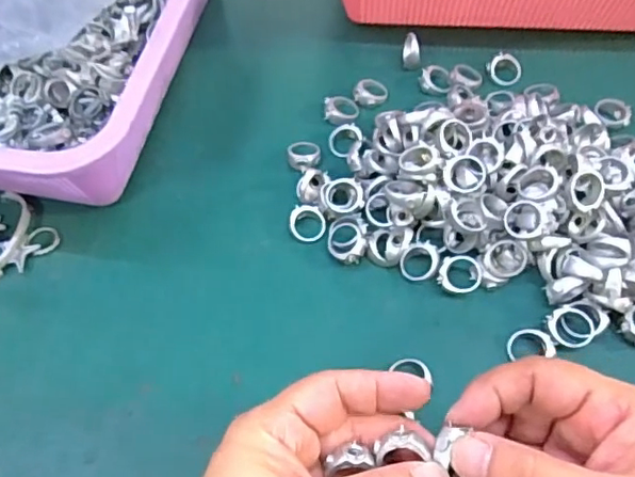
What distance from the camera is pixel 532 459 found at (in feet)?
0.69

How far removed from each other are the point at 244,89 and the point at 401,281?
180mm

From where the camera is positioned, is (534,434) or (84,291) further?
(84,291)

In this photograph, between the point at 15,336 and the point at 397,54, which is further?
the point at 397,54

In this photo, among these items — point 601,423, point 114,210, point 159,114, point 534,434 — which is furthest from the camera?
point 159,114

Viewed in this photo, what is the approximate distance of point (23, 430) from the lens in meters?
0.30

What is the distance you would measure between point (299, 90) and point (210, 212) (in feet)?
0.38

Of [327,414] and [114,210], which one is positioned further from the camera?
[114,210]

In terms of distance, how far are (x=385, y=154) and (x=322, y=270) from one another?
0.276ft

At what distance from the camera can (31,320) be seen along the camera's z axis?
32.8 centimetres

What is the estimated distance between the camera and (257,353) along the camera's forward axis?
0.32 m

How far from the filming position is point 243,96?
417mm

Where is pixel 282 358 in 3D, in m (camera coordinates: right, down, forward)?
(-0.019, 0.064, 0.322)

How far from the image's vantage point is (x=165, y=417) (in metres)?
0.30

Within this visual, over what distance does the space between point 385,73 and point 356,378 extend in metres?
0.26

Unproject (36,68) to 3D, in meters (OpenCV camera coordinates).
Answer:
(-0.189, -0.114, 0.399)

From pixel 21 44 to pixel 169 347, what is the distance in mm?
242

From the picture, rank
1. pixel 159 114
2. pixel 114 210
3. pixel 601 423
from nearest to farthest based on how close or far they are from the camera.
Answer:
1. pixel 601 423
2. pixel 114 210
3. pixel 159 114

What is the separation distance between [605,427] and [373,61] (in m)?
0.30

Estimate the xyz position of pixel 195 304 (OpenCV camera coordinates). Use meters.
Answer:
(-0.069, 0.037, 0.336)

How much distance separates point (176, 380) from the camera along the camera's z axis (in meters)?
0.31

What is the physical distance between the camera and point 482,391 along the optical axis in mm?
235

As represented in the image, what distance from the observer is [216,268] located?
0.35 meters
